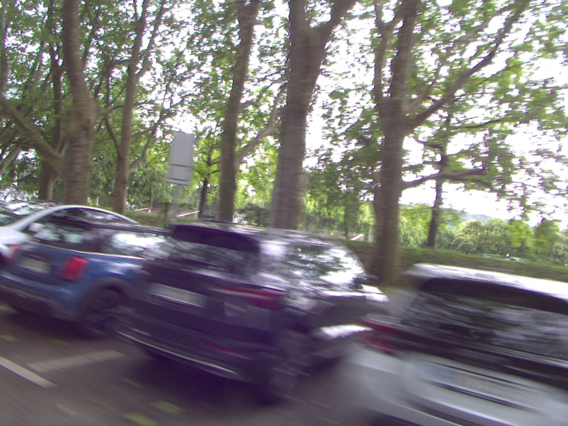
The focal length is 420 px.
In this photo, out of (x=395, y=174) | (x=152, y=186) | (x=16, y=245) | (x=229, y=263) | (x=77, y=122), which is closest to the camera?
(x=229, y=263)

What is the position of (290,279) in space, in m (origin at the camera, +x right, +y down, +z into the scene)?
(0.06, 0.59, 3.83)

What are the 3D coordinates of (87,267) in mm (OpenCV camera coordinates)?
(-2316, 617, 4895)

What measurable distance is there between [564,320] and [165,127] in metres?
29.8

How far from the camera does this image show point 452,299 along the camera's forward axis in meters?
3.05

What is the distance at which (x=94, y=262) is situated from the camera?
4.94 meters

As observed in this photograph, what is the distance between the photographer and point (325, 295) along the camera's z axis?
4508 millimetres

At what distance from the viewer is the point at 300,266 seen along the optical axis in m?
4.15

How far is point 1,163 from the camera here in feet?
94.3

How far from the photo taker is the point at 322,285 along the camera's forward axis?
4.33m

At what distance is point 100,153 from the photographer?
117 feet

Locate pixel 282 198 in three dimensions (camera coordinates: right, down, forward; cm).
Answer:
(-3, -27, 824)

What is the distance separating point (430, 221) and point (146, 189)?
28168mm

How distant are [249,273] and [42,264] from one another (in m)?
3.04

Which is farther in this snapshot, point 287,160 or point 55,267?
point 287,160

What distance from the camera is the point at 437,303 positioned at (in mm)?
3073

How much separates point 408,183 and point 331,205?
1219cm

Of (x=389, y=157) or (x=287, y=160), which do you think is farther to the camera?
(x=389, y=157)

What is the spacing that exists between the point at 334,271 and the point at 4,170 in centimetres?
3237

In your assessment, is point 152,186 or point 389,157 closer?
point 389,157

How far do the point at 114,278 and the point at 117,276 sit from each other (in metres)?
0.06

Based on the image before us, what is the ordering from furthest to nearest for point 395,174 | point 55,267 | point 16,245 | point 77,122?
1. point 395,174
2. point 77,122
3. point 16,245
4. point 55,267

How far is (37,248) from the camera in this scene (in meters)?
5.12
